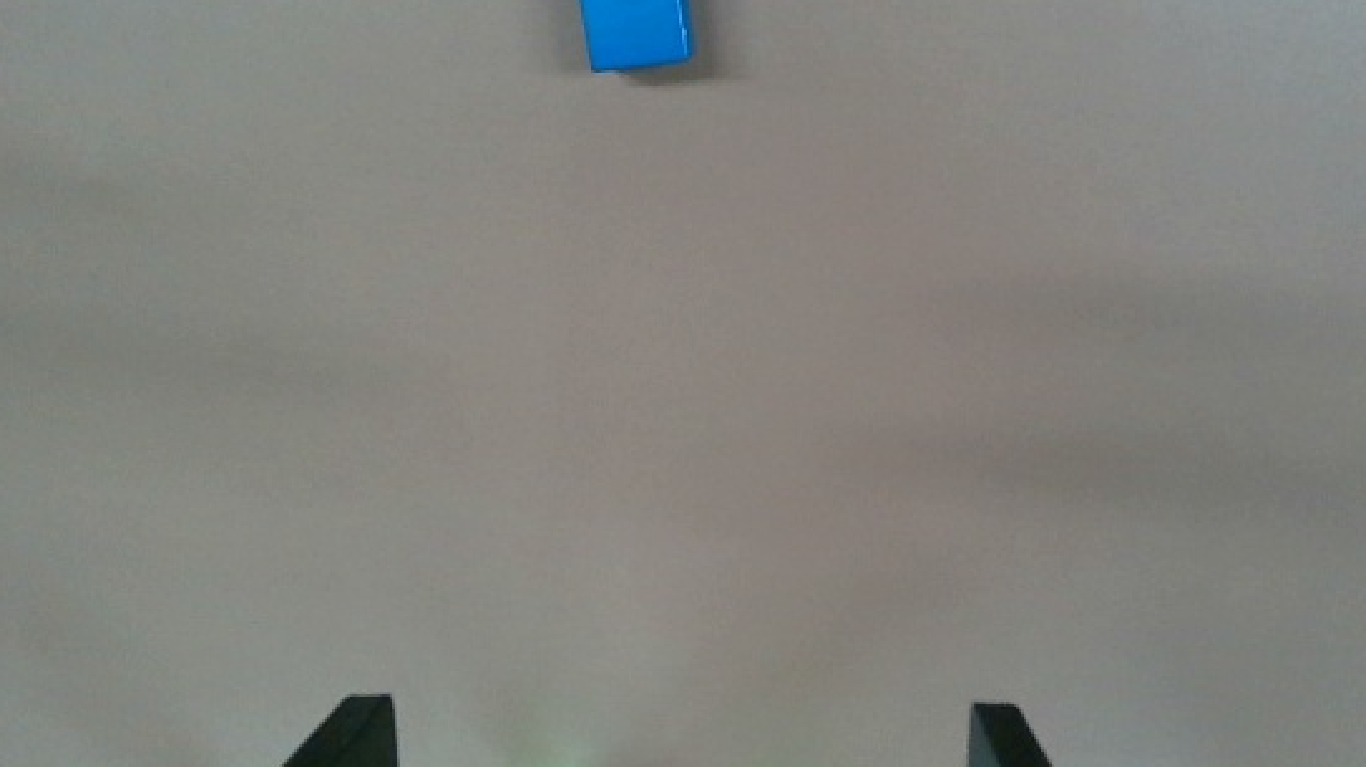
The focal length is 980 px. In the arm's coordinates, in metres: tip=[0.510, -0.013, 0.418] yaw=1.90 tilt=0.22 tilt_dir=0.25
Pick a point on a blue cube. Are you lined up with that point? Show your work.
Blue cube: pixel (632, 1)
Spot straight below the gripper: (743, 234)
Error right in the image ≈ -0.051 m
Error up in the image ≈ 0.126 m
Image right, in the arm's axes = (cos(yaw), sin(yaw)) = (cos(1.90), sin(1.90)) = (-0.323, 0.946)
Image up, in the arm's axes = (-sin(yaw), cos(yaw)) = (-0.946, -0.323)
Move = error right × image right + error up × image up = -0.051 × (-0.323, 0.946) + 0.126 × (-0.946, -0.323) = (-0.103, -0.089) m
Target = tip + move = (0.510, -0.013) + (-0.103, -0.089) = (0.407, -0.102) m
Distance to move = √((-0.103)² + (-0.089)²) = 0.136 m
Lined up (within 0.02 m)? 0.136 ≥ 0.02, so no
